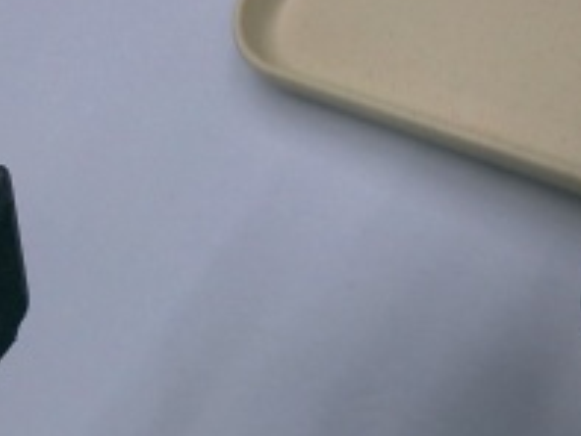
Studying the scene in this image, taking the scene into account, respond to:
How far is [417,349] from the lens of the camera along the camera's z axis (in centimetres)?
13.8

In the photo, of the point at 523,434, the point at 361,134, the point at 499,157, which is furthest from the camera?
the point at 361,134

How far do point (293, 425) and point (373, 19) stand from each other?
116mm

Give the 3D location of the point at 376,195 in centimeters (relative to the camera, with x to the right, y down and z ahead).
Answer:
(2.1, -0.6, 16.2)

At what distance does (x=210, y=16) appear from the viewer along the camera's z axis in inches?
9.03

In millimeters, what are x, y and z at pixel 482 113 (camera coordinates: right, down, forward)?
(46, -25, 158)

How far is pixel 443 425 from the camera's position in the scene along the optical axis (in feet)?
0.421

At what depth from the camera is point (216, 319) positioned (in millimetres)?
164

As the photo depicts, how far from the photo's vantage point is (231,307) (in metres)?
0.163

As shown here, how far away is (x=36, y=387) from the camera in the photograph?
0.178 m

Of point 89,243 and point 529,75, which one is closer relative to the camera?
point 529,75

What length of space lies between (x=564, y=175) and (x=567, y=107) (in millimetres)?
22

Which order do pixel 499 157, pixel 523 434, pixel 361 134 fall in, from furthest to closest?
pixel 361 134, pixel 499 157, pixel 523 434

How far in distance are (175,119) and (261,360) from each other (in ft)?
0.303

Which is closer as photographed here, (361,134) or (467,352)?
(467,352)

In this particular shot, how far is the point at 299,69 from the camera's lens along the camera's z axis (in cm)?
19.1

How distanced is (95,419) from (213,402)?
36 millimetres

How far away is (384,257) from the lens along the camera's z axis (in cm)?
15.2

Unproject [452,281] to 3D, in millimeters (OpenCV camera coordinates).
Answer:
(35, 14, 142)

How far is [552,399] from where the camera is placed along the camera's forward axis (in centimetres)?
12.3

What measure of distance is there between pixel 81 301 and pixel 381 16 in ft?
0.399

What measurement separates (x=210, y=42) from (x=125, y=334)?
106mm
